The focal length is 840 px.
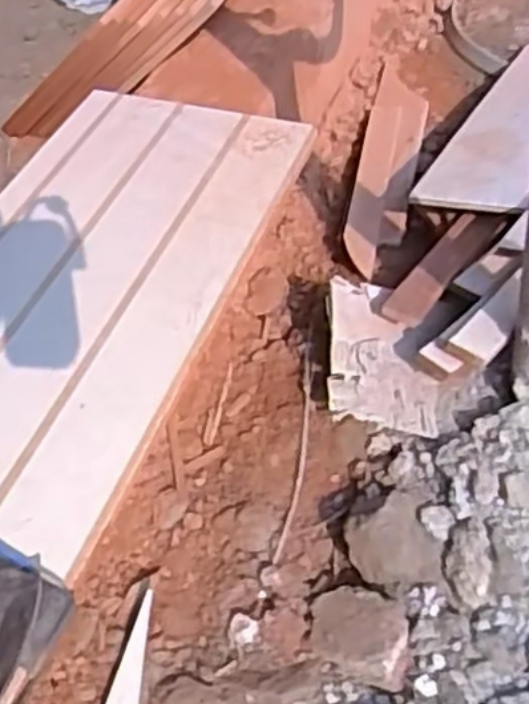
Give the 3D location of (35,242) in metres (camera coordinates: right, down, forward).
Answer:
(-0.176, -0.083, 0.623)

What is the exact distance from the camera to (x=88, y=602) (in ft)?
1.80

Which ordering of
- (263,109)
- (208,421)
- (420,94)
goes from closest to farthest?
1. (208,421)
2. (263,109)
3. (420,94)

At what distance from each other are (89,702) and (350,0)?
757 mm

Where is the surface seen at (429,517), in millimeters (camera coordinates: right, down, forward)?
(98, 97, 551)

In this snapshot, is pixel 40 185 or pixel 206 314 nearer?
pixel 206 314

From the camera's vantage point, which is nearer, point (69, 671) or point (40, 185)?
point (69, 671)

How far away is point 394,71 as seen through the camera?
974mm

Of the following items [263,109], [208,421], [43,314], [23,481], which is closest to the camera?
[23,481]

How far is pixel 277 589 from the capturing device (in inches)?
22.11

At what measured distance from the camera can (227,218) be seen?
0.63 meters

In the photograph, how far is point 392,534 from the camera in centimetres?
53.6

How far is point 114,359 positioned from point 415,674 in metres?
0.25

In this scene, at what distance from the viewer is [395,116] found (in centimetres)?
88.5

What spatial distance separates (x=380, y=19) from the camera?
1.02 metres

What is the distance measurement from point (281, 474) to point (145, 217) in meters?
0.22

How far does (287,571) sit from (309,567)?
15mm

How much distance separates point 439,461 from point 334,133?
425 millimetres

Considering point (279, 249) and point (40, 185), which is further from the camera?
point (279, 249)

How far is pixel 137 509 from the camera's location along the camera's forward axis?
23.47 inches

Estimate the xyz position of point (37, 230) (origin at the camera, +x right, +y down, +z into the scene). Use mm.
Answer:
(-177, -94, 633)

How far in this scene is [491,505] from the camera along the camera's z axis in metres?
0.55

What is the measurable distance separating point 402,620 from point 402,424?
0.13 m
